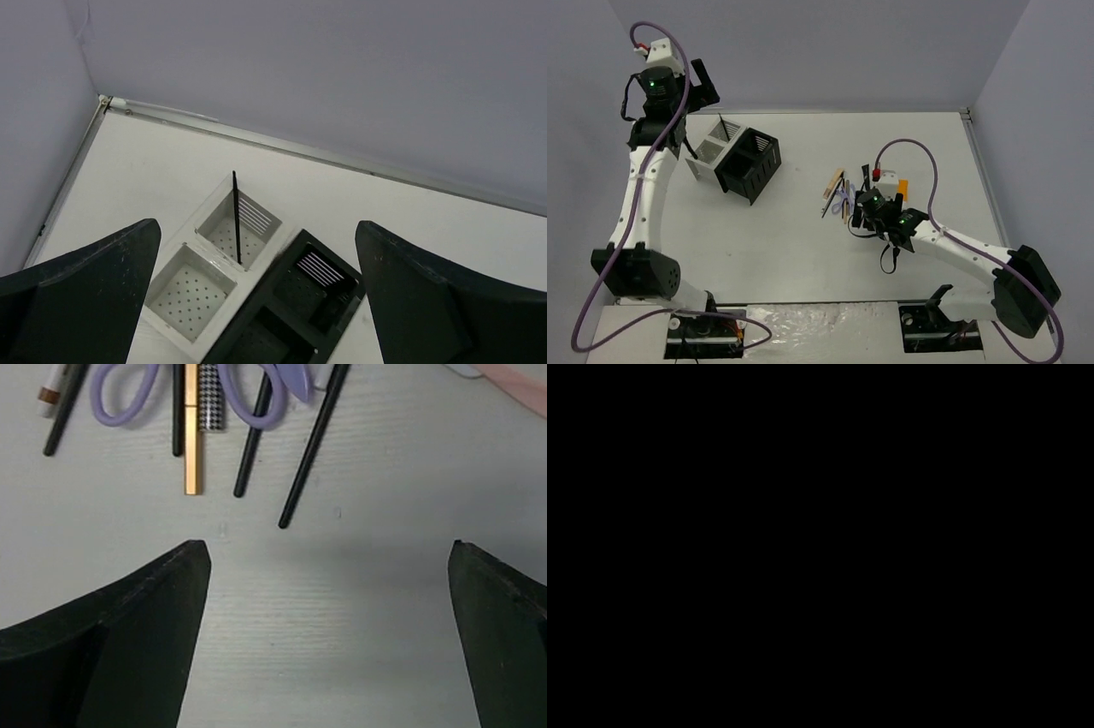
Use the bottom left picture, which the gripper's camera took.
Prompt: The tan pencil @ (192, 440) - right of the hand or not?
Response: no

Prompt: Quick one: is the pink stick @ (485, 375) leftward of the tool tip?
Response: no

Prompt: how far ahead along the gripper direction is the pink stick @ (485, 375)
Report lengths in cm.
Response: 9

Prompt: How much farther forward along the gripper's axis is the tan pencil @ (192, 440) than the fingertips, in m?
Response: 0.08

